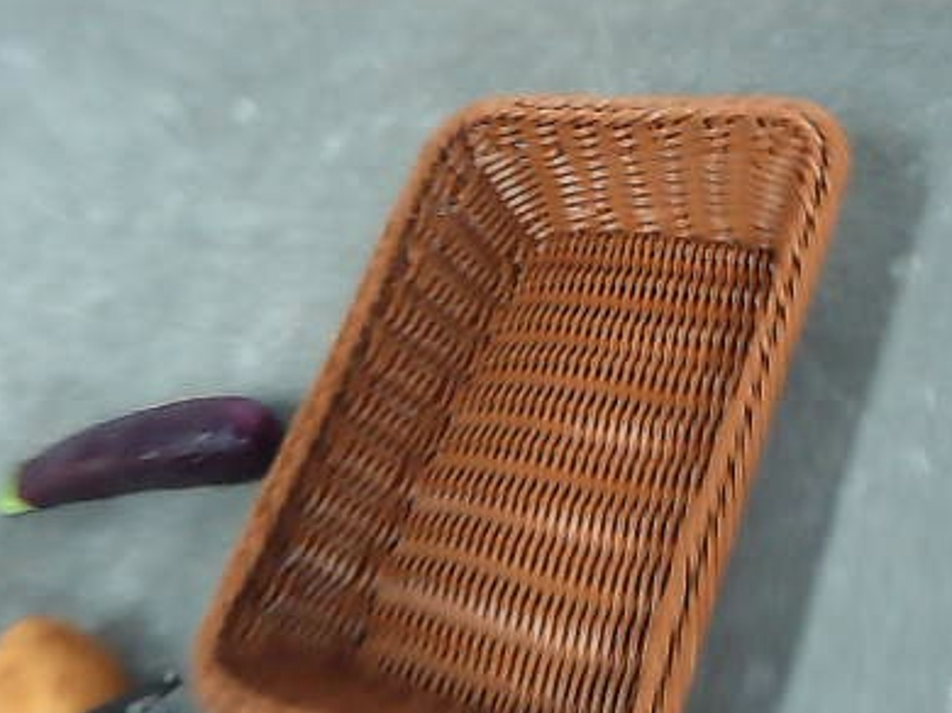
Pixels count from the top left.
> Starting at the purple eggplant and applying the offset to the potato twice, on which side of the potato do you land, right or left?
left
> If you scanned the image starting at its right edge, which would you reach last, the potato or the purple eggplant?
the potato
